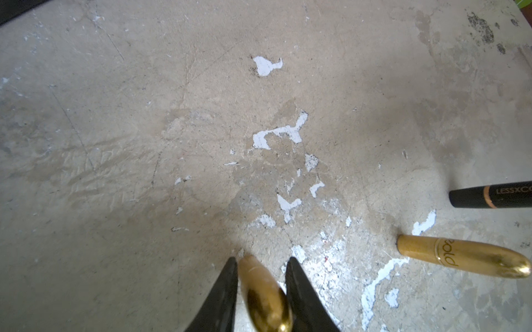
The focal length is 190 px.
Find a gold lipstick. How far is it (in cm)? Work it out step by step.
Position in the image: (477, 257)
Opposite edges: (462, 269), (467, 240)
Size in the image = √((467 − 462)² + (269 − 240)²) = 29 px
Real size ≈ 1.9 cm
Depth = focal length × real size ÷ size in the image = 190 × 1.9 ÷ 29 = 12.4 cm
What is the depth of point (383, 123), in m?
0.202
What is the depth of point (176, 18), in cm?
17.2
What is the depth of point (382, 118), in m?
0.204
